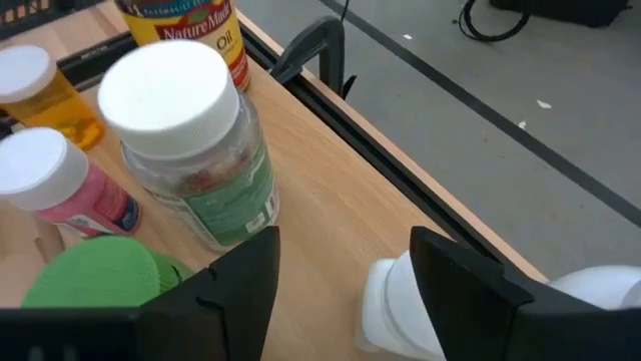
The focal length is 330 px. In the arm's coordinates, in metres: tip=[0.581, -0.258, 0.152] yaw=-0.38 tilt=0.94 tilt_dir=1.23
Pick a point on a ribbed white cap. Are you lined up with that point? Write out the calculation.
Ribbed white cap: pixel (27, 64)
Spot straight below the gripper: (343, 305)
Error right in the image ~ -0.197 m
Error up in the image ~ 0.128 m
Image right, in the arm's axes = (cos(yaw), sin(yaw)) = (cos(-0.38), sin(-0.38)) = (0.929, -0.371)
Image up, in the arm's axes = (-sin(yaw), cos(yaw)) = (0.371, 0.929)
Move = error right * image right + error up * image up = -0.197 * (0.929, -0.371) + 0.128 * (0.371, 0.929) = (-0.136, 0.192) m
Target = tip + move = (0.581, -0.258) + (-0.136, 0.192) = (0.445, -0.066) m
Distance to move = sqrt((-0.136)**2 + 0.192**2) = 0.235 m
Lined up (within 0.02 m)? 0.235 >= 0.02, so no
